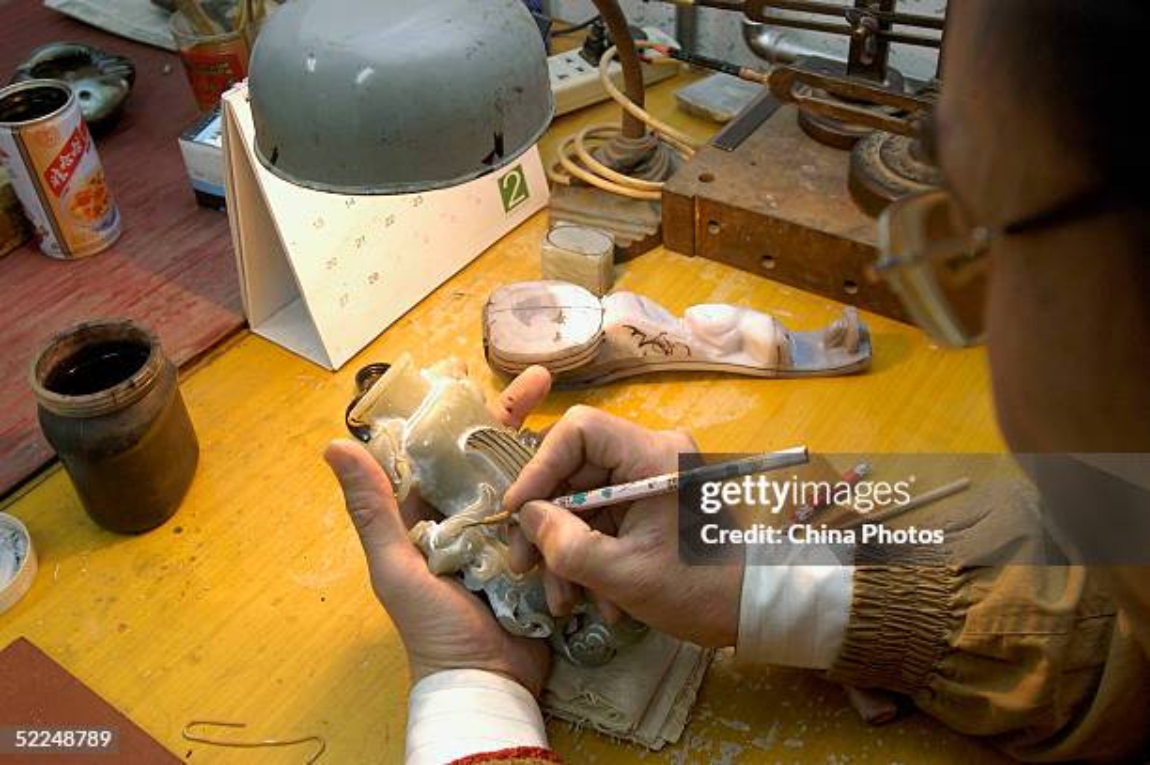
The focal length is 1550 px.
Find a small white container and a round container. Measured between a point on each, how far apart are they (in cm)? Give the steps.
Small white container: at (579, 258), depth ≈ 95.8 cm
Round container: at (117, 423), depth ≈ 80.4 cm
Gap across the image ≈ 25.9 cm
Depth gap = 95.8 - 80.4 = 15.4 cm
Straight-line distance = √(gap across the image² + depth gap²) = √(25.9² + 15.4²) = 30.1 cm
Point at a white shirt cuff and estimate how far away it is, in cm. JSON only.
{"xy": [793, 608], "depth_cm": 72.2}
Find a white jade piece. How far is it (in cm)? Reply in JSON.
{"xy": [468, 497], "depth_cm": 79.0}
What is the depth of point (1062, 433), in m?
0.533
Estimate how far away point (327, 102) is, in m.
0.632
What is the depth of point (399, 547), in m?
0.762
